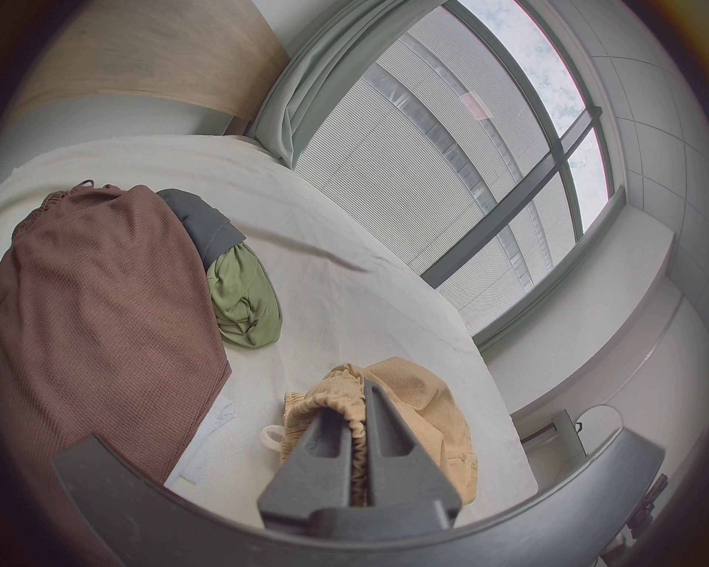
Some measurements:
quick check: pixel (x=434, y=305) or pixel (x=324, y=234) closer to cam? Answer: pixel (x=324, y=234)
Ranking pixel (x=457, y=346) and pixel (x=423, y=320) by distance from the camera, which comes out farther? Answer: pixel (x=457, y=346)
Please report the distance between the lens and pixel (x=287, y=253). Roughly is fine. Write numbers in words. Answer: thirty-eight centimetres
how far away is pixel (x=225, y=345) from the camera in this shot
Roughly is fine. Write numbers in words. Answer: eighteen centimetres
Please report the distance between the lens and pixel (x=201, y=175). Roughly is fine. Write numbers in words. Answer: thirty-two centimetres
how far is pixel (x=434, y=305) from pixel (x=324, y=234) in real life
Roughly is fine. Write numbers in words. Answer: seventy-seven centimetres
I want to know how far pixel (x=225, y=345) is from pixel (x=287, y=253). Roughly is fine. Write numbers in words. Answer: twenty-four centimetres
